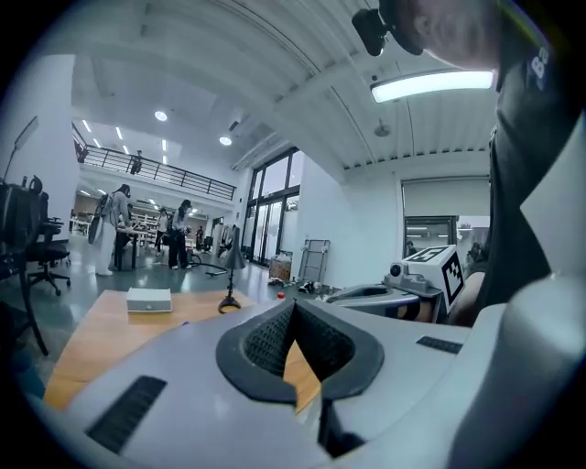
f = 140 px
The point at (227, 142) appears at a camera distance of 442.3 cm.
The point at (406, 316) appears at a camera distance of 11.2 cm.
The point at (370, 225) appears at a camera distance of 236.3 cm.
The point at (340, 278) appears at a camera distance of 256.9 cm.
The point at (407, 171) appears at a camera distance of 197.4 cm.
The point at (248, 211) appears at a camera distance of 566.0 cm.
